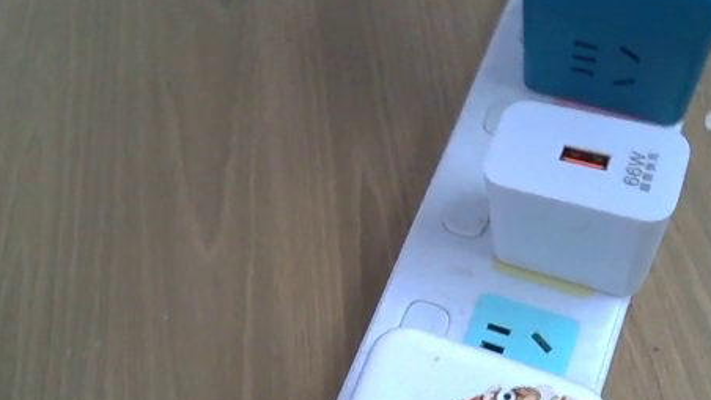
- Should someone behind the camera, looking the same way, grab the small white plug at (584,185) with their right or left hand to avoid reaching across their body?
- Right.
- If you slide a card upward over the picture from the bottom, which of the blue cube at (622,49) or the small white plug at (584,185) disappears later?
- The blue cube.
- A caption banner slides in from one edge of the photo. From which edge, top or bottom, must it come to cover the small white plug at (584,185) before the blue cube at (622,49)?
- Bottom.
